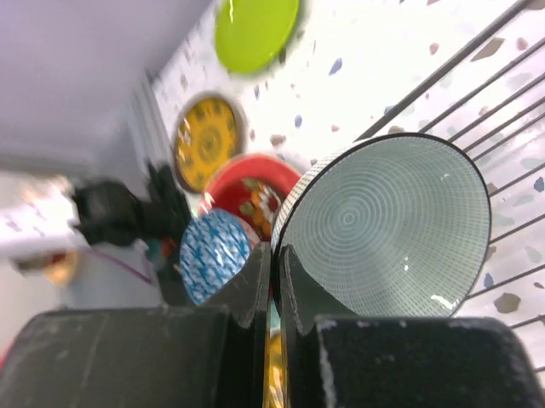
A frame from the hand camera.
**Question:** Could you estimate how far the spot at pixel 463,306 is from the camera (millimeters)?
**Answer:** 283 mm.

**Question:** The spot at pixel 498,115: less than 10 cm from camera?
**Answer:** Nope.

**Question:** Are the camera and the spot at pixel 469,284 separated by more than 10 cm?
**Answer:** Yep.

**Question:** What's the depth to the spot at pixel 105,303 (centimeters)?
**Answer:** 70.1 cm.

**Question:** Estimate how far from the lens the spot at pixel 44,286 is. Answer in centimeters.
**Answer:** 86.4 cm.

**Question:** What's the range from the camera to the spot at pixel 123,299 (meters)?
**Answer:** 0.648 m.

